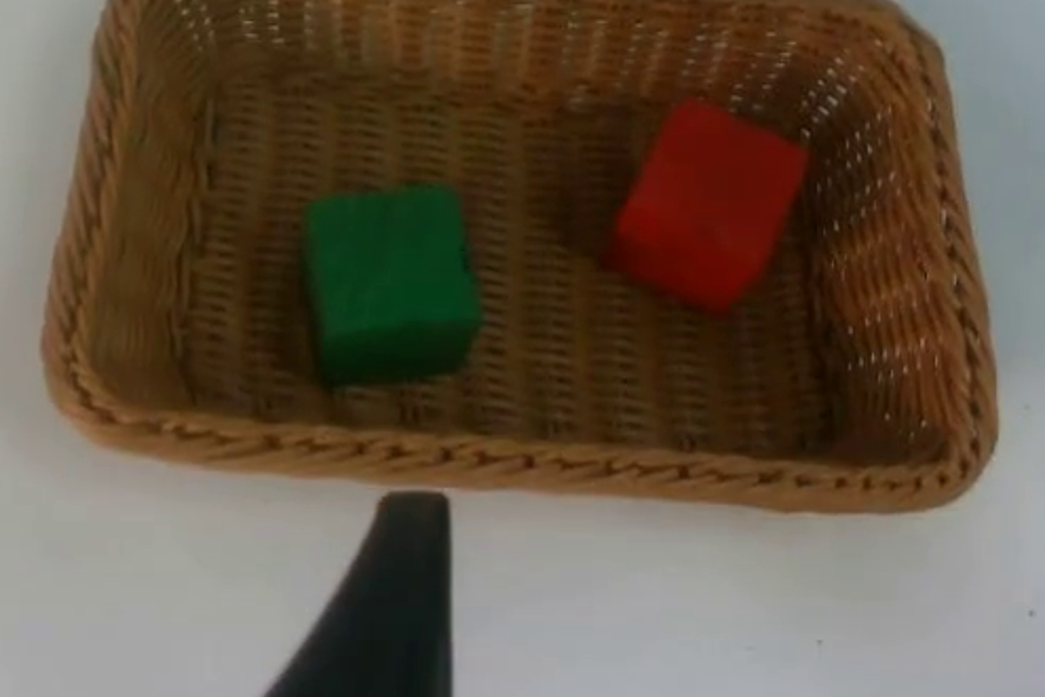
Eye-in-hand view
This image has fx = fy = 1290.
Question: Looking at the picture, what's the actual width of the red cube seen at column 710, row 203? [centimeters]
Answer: I'd estimate 5.0 centimeters.

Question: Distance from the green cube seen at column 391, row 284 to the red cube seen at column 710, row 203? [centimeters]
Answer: The distance is about 11.1 centimeters.

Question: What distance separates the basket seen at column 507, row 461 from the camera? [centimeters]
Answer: Depth: 37.9 centimeters.

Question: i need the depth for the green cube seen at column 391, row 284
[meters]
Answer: 0.402 meters.

